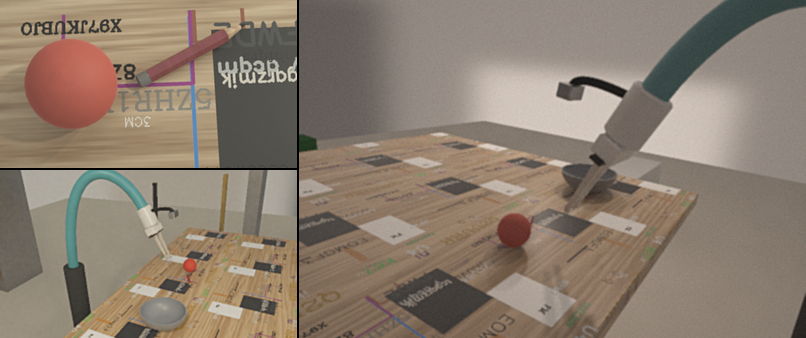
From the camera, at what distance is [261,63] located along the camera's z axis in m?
0.250

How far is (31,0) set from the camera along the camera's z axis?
0.269 meters

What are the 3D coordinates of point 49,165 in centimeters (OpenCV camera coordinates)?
(-6.8, 5.6, 24.2)

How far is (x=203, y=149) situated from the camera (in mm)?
239

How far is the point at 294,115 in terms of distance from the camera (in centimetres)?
24.1

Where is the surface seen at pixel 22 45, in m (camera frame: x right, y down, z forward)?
(-0.092, -0.028, 0.261)

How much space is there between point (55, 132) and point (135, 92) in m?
0.063

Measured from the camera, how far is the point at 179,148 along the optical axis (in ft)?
0.789

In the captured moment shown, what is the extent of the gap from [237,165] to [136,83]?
3.56 inches

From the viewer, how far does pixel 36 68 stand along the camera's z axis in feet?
0.662

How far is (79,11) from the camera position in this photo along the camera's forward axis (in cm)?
26.5

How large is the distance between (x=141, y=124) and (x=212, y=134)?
0.050 metres

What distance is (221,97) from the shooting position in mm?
246

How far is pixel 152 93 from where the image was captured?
0.819 feet

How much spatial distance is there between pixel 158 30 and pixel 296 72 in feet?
0.340

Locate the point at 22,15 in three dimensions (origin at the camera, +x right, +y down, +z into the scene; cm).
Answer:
(-9.4, -5.0, 26.6)
